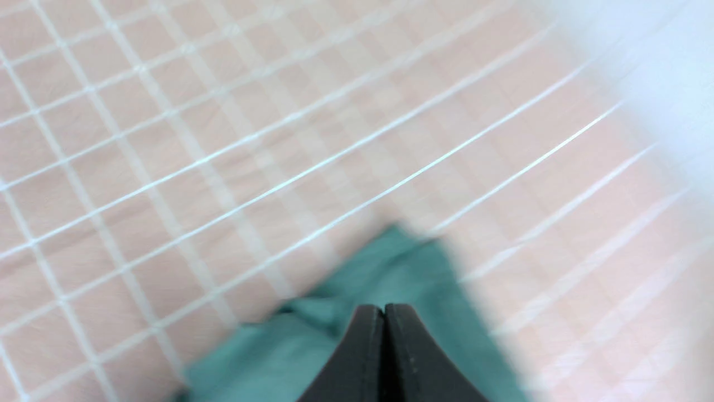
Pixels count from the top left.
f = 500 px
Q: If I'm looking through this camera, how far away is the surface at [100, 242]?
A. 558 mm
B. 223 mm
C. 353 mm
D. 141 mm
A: C
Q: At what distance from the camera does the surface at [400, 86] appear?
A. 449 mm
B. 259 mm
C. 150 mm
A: A
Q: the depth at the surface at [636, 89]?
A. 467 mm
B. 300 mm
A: A
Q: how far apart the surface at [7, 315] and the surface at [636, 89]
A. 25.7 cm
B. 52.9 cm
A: B
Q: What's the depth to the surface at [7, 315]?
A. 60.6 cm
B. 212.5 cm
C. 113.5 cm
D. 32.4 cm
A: D
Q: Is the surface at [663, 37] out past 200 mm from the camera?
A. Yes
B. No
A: A
